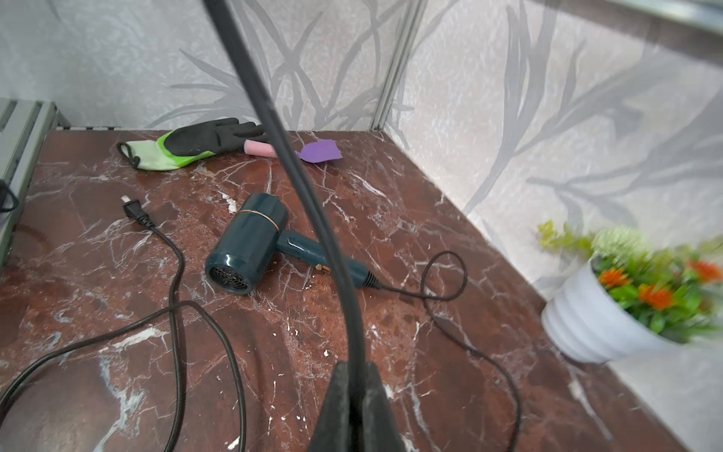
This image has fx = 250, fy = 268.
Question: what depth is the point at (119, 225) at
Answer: 0.338 m.

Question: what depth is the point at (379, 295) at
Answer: 0.377 m.

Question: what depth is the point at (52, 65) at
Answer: 0.430 m.

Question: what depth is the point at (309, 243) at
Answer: 0.356 m.

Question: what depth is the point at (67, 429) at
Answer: 0.208 m.

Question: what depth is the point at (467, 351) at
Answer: 0.356 m.

